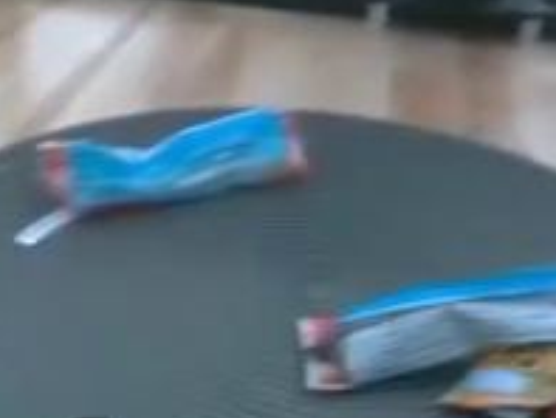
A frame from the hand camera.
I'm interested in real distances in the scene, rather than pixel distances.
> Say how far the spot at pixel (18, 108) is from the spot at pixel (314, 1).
~30.1 cm
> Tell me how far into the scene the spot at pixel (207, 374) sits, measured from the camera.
~32.4 cm
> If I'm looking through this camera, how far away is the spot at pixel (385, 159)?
~49.9 cm
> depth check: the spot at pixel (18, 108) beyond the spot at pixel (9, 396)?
yes
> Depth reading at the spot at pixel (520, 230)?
~44.6 cm
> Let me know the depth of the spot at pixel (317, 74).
~61.9 cm
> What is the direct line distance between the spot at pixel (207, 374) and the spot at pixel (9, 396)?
~7.0 cm
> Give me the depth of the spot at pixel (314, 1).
~74.7 cm
